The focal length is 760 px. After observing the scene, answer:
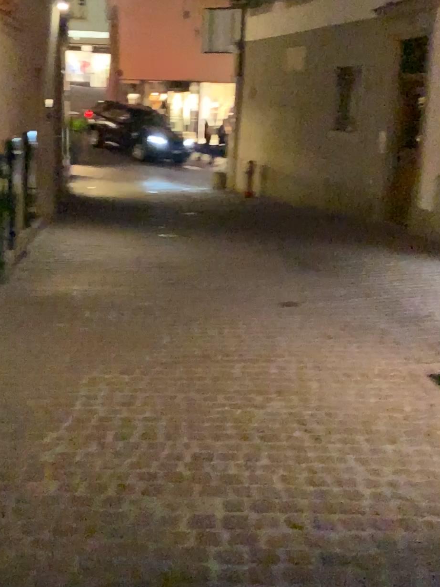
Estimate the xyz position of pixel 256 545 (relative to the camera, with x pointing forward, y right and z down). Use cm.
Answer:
(263, 12, 86)

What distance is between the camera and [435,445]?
358cm

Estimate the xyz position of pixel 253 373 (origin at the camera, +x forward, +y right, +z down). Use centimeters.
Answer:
(443, 19, 47)

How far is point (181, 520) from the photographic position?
2763 mm

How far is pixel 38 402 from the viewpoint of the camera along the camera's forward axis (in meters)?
3.80

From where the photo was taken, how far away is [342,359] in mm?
4796

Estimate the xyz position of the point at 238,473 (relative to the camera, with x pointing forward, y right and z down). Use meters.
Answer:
(3.16, 0.08, 0.74)

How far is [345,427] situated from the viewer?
12.2 feet

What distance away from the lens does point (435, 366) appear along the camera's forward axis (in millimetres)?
4776

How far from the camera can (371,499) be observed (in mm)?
3017

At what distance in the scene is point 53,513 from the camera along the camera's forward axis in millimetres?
2730

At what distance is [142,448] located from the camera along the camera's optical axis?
3.34 metres
